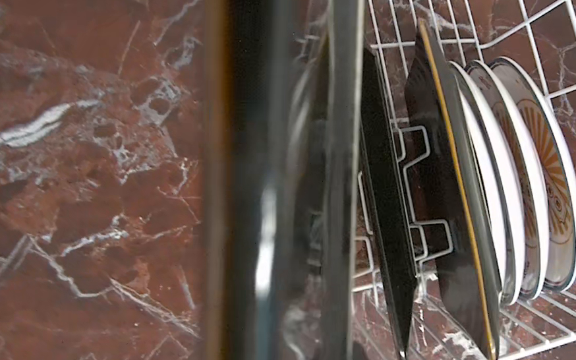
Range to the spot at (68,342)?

40.2 centimeters.

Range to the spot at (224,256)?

8.1 centimeters.

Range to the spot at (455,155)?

25.9 centimeters.

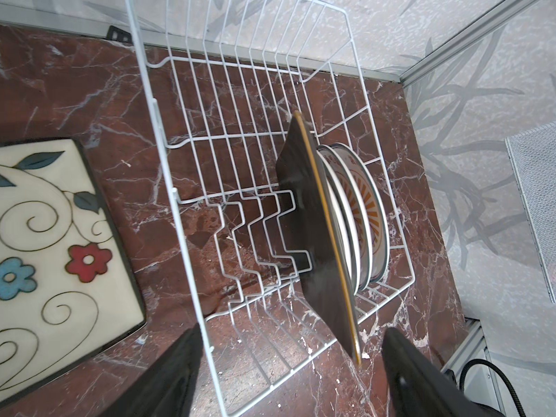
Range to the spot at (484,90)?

57.2 centimeters.

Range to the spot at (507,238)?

58.6 centimeters.

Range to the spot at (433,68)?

65.2 centimeters.

